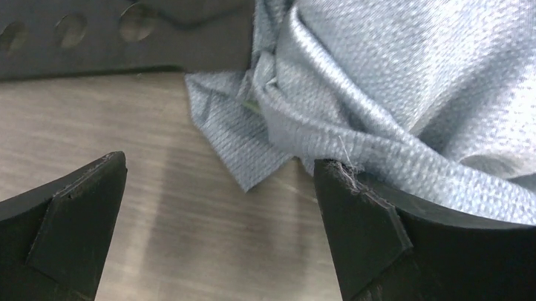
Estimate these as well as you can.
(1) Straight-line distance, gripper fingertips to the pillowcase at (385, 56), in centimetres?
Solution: 8.1 cm
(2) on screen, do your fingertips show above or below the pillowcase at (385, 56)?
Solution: below
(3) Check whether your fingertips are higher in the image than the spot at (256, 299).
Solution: yes
